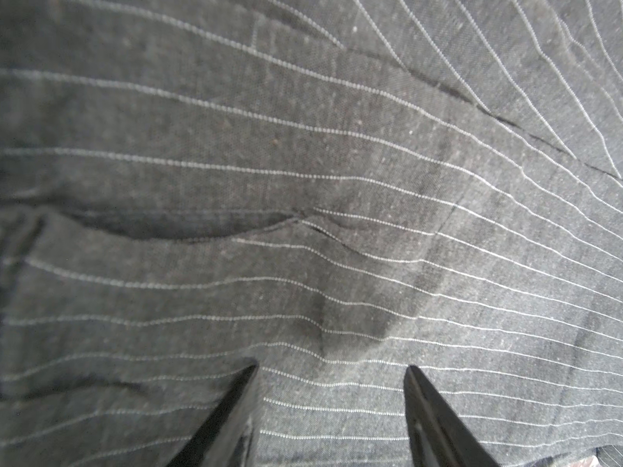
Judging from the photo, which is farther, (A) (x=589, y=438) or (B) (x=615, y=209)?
(A) (x=589, y=438)

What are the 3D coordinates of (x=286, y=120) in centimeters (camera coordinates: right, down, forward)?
(-0.7, -3.1, 7.8)

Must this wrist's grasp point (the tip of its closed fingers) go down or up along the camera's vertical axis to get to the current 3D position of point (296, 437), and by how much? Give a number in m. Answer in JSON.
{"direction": "down", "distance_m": 0.029}

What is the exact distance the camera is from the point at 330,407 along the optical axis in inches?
4.47

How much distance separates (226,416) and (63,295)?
5.1cm

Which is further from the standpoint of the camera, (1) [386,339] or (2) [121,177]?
(1) [386,339]

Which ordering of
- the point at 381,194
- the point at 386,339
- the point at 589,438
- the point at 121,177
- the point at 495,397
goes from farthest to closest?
the point at 589,438, the point at 495,397, the point at 386,339, the point at 381,194, the point at 121,177

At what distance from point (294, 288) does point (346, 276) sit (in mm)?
20

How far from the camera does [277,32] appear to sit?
2.81 inches

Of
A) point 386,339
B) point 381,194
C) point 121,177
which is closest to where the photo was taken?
point 121,177

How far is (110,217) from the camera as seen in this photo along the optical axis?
0.239 feet

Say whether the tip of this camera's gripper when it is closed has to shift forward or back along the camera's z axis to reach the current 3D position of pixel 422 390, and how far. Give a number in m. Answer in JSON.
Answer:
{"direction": "back", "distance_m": 0.018}

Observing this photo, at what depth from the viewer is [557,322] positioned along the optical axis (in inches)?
6.12

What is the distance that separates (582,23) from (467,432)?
0.160 m

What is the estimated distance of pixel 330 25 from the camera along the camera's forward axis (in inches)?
2.93

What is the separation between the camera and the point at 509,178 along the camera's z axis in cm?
11.1

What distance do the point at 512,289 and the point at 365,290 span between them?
0.295ft

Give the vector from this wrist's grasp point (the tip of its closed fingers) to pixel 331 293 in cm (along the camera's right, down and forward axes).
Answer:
(0.1, -2.9, 0.7)

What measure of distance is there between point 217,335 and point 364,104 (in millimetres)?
86

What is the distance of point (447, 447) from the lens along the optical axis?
0.190ft

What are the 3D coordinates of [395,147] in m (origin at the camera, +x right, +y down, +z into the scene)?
(0.030, -0.028, 0.090)

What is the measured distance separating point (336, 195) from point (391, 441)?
0.120 metres

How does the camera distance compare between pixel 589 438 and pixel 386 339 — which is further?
pixel 589 438

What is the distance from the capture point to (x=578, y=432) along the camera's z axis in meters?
0.186

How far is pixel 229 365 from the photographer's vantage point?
9.4 centimetres

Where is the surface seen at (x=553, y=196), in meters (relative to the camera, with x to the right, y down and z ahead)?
(0.126, -0.018, 0.126)

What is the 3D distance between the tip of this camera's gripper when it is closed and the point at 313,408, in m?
0.025
